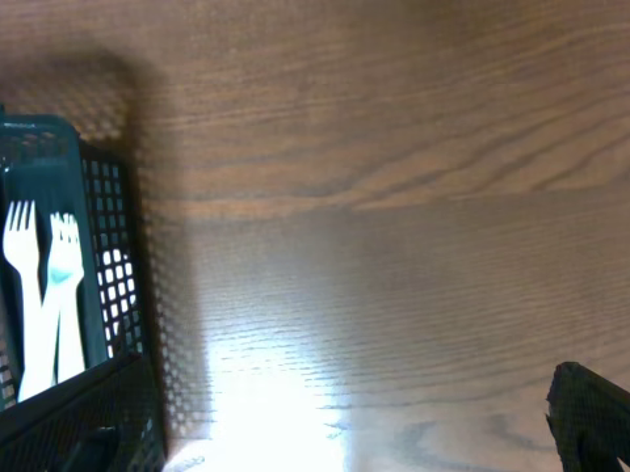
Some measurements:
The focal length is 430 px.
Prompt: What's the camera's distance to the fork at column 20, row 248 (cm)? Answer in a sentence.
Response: The depth of the fork at column 20, row 248 is 33.0 centimetres.

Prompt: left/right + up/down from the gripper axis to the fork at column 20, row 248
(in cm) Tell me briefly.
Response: Move the gripper 25.8 centimetres left and 7.6 centimetres down.

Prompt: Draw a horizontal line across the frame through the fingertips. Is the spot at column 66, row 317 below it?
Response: No.

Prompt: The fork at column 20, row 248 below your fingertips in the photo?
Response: No.

